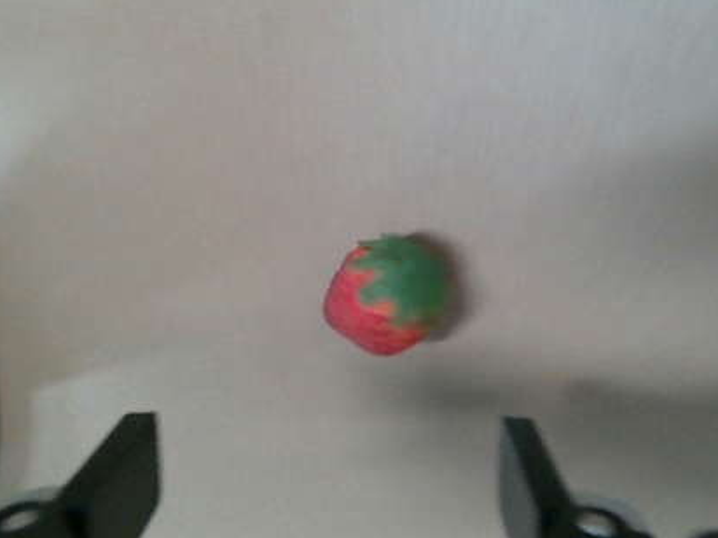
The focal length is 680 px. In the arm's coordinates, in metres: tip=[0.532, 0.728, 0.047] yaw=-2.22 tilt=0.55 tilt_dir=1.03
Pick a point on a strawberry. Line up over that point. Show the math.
Strawberry: pixel (392, 287)
Where the gripper would land: (427, 363)
Gap right in the picture ≈ -0.001 m
Gap up in the picture ≈ 0.029 m
Picture right, in the arm's axes = (cos(yaw), sin(yaw)) = (cos(-2.22), sin(-2.22)) = (-0.605, -0.797)
Picture up, in the arm's axes = (-sin(yaw), cos(yaw)) = (0.797, -0.605)
Move = gap right × picture right + gap up × picture up = -0.001 × (-0.605, -0.797) + 0.029 × (0.797, -0.605) = (0.024, -0.017) m
Goal = tip + move = (0.532, 0.728) + (0.024, -0.017) = (0.556, 0.711) m
Length of the move = √(0.024² + (-0.017)²) = 0.029 m
Lined up already (within 0.02 m)? 0.029 ≥ 0.02, so no
